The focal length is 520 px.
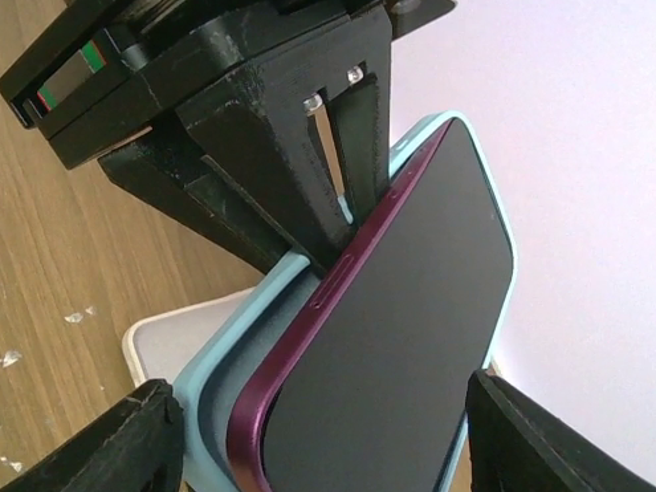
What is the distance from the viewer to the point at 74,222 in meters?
0.323

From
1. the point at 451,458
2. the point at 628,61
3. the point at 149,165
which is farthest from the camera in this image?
the point at 628,61

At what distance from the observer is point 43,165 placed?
1.062 feet

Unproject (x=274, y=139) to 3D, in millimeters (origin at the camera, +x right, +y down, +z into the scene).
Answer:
(-10, -21, 100)

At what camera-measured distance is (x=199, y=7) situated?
97mm

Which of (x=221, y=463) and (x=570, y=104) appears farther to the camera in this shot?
(x=570, y=104)

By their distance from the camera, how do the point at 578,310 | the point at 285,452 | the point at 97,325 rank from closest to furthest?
the point at 285,452 → the point at 97,325 → the point at 578,310

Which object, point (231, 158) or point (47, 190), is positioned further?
point (47, 190)

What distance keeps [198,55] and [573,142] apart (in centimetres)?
47.1

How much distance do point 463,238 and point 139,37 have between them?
0.375ft

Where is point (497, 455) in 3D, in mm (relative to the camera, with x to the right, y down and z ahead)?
(27, 33, 83)

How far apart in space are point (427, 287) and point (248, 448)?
0.074 metres

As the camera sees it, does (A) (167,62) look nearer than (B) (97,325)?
Yes

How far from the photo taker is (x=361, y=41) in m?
0.124

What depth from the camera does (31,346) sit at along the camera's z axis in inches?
11.05

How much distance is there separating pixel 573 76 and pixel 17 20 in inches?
18.03

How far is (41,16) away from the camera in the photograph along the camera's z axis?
0.366 metres

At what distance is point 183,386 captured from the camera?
96 mm

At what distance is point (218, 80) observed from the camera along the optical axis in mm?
93

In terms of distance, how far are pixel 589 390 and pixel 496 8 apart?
39.0 cm

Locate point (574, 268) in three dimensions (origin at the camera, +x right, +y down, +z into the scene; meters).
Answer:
(0.240, 0.022, 0.505)

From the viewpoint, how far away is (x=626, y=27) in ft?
1.427

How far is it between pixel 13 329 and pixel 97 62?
0.750 ft
